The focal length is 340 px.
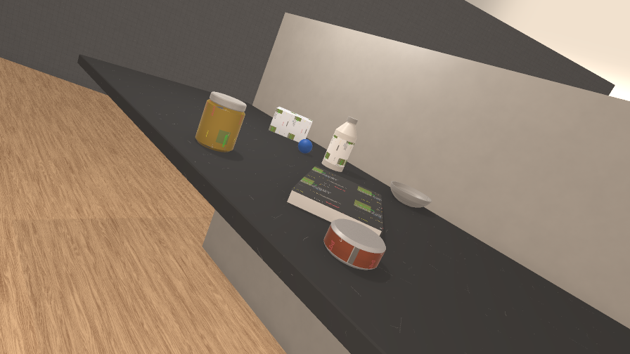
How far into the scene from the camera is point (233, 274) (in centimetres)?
160.5

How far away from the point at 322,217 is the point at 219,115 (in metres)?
0.291

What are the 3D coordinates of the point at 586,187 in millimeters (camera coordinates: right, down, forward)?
(613, 23, 779)

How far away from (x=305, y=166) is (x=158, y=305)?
88.9cm

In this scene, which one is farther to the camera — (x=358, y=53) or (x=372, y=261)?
(x=358, y=53)

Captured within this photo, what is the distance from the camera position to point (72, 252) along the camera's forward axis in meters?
1.397

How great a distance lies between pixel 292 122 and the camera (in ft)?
3.727

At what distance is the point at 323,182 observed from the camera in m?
0.699

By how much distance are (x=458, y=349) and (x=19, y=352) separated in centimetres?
118.6

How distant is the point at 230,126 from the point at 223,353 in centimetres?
92.7

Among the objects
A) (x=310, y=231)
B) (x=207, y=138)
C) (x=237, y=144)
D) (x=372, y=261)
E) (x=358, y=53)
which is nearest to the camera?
(x=372, y=261)

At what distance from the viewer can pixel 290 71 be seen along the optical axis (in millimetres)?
1452

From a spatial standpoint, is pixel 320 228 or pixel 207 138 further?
pixel 207 138

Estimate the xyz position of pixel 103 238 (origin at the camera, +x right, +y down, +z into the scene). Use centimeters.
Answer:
(-95.4, 27.7, 155.1)

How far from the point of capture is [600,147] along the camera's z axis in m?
0.767

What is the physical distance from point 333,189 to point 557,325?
17.08 inches

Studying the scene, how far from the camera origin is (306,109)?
4.507 ft

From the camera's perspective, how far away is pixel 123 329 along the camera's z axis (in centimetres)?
116.2

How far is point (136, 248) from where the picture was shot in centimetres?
157.5

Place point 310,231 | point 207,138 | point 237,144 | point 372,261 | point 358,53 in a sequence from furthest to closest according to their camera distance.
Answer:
point 358,53 → point 237,144 → point 207,138 → point 310,231 → point 372,261

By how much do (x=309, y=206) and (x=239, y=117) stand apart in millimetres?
249

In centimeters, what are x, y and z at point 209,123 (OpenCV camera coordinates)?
(-20.8, -10.6, 68.2)
